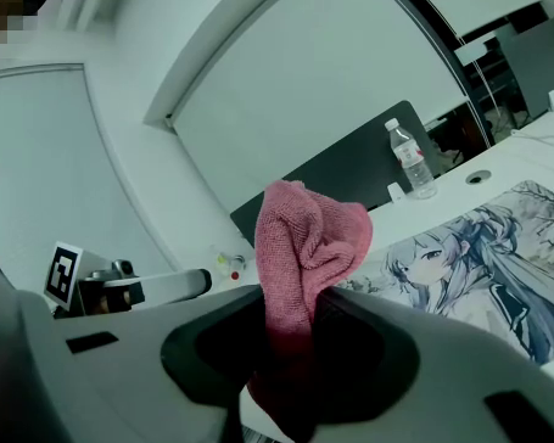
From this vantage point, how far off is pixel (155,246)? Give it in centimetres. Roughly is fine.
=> 80 cm
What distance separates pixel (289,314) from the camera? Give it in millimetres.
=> 94 mm
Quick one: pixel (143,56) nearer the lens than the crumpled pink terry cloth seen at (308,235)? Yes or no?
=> no
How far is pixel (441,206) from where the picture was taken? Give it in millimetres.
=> 335 mm
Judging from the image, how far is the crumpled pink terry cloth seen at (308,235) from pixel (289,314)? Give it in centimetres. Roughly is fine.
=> 4 cm
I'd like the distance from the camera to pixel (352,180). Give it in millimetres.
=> 530 mm
